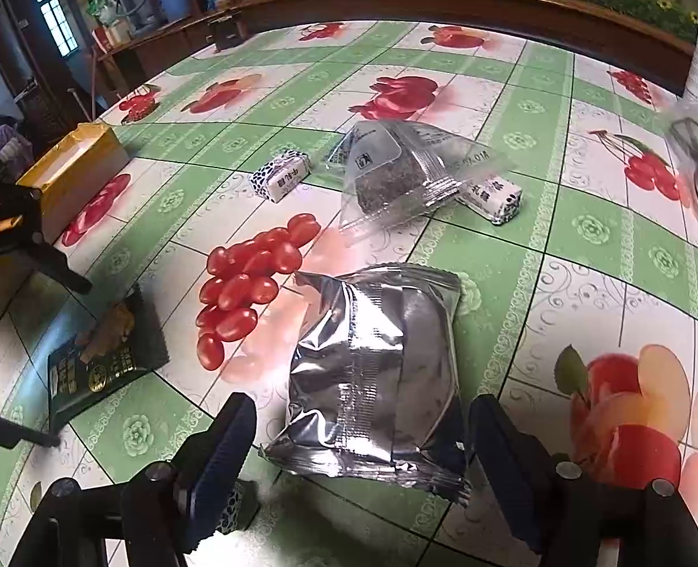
The Euclidean distance from the silver foil snack bag at x=375, y=375 to the yellow box at x=75, y=175 measures 12.4 inches.
From the viewpoint of this photo, the silver foil snack bag at x=375, y=375 is 4.5 inches away.
In terms of distance to the camera, between the point at x=335, y=197 and the point at x=319, y=118 the larger belongs to the point at x=319, y=118.
